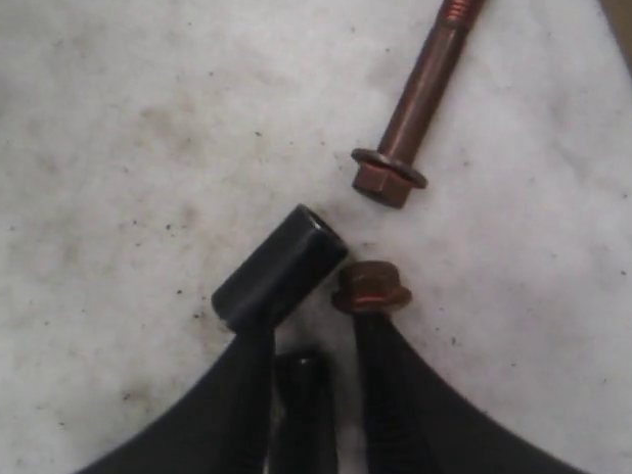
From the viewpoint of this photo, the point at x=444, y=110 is 0.13 metres away.
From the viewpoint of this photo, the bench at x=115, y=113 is 0.13 metres away.
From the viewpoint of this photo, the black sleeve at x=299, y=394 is 0.13 metres away.
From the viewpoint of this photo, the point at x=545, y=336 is 0.14 metres away.
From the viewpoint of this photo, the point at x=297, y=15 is 0.13 metres away.
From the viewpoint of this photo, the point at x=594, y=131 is 0.13 metres away.
